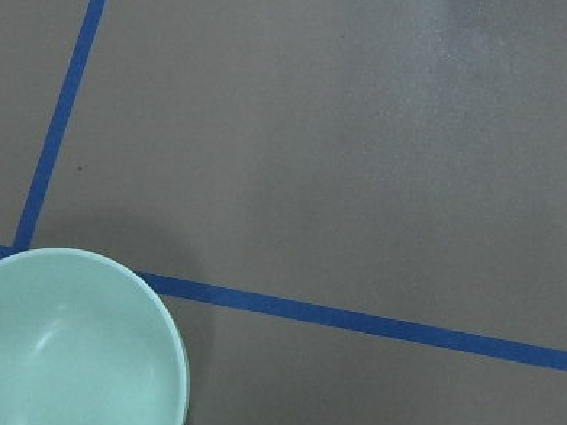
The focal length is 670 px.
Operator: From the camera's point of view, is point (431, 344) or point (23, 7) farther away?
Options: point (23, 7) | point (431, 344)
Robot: point (23, 7)
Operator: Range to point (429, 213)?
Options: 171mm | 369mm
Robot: 369mm
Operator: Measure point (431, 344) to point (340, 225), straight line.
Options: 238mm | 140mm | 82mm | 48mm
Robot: 82mm
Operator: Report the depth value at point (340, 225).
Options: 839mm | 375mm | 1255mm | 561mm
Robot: 375mm
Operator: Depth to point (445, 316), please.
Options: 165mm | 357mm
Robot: 357mm
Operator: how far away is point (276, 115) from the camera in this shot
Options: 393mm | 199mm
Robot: 393mm
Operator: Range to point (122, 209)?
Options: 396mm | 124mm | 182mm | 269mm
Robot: 396mm
